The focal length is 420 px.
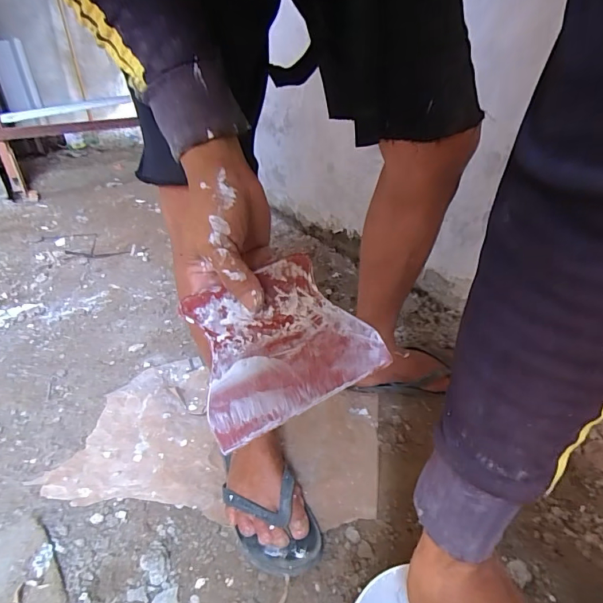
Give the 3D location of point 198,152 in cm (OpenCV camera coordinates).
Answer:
(-8.6, -11.9, 35.3)

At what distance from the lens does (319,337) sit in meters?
0.372

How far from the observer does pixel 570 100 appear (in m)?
0.190

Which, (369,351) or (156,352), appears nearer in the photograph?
(369,351)

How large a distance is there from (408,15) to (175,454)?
0.689 metres

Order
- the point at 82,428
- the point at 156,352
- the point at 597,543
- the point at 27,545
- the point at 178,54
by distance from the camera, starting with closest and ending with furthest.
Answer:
the point at 178,54 < the point at 27,545 < the point at 597,543 < the point at 82,428 < the point at 156,352

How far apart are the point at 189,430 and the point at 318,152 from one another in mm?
935

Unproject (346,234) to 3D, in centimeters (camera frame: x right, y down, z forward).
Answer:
(13.2, -19.4, 132.0)

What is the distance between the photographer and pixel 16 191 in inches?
76.75

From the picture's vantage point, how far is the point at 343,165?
51.60 inches

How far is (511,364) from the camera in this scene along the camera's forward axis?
0.238 m

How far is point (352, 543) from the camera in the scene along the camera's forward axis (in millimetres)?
568

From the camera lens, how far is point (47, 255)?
1441 mm

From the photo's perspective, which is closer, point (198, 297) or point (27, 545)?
point (198, 297)

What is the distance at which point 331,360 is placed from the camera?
369 millimetres

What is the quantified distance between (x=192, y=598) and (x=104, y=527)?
185 millimetres

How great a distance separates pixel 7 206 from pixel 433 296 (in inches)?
72.43

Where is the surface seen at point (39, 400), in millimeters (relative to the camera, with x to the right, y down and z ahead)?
(-550, 209, 824)

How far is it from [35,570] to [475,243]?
38.58 inches

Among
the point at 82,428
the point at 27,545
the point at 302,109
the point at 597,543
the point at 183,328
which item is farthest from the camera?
the point at 302,109

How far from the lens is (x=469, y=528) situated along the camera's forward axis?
27.1 centimetres

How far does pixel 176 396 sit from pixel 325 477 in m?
0.336

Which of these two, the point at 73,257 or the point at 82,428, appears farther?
the point at 73,257
